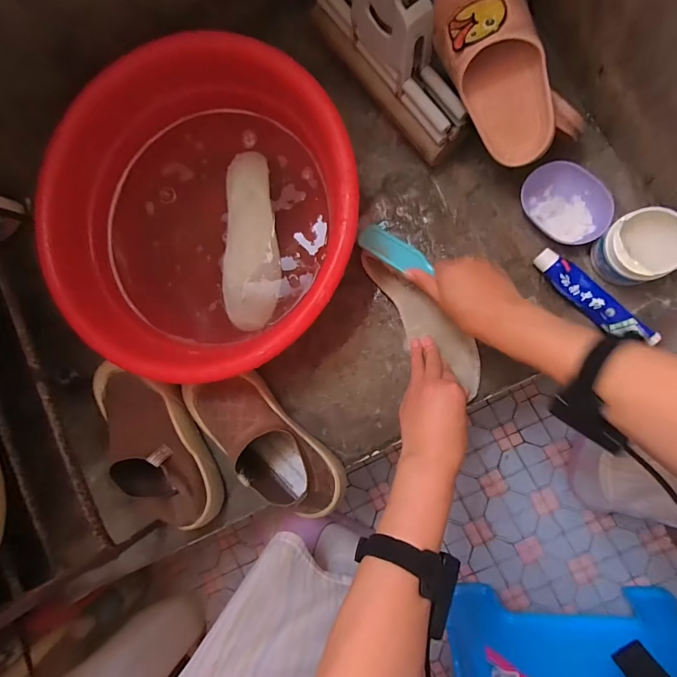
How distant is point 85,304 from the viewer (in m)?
0.487

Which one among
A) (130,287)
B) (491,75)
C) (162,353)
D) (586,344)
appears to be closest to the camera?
(586,344)

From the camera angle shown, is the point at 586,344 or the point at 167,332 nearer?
the point at 586,344

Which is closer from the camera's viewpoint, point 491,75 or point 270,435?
point 491,75

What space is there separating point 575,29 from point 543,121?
0.140 meters

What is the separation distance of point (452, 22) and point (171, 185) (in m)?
0.388

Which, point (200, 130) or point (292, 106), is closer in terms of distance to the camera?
point (292, 106)

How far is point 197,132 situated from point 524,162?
1.383ft

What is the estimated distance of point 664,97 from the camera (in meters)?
0.387

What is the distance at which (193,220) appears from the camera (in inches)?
20.95

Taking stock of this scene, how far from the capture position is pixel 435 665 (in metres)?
0.650

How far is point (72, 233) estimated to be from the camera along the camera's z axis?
49.9 centimetres

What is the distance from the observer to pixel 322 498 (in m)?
0.459

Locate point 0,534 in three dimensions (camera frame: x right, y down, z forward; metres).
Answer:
(-0.414, 0.240, 0.474)

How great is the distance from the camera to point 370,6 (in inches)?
16.91

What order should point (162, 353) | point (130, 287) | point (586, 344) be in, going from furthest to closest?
point (130, 287), point (162, 353), point (586, 344)

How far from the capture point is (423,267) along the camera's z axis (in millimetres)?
474

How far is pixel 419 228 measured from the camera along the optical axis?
1.729 ft

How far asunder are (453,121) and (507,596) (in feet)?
2.392

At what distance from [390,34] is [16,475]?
69.3 cm

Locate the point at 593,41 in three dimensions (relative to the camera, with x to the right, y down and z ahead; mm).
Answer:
(286, -333, 435)

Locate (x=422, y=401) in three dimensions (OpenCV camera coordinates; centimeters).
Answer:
(9.3, 7.0, 43.1)

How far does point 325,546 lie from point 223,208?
1.750 ft
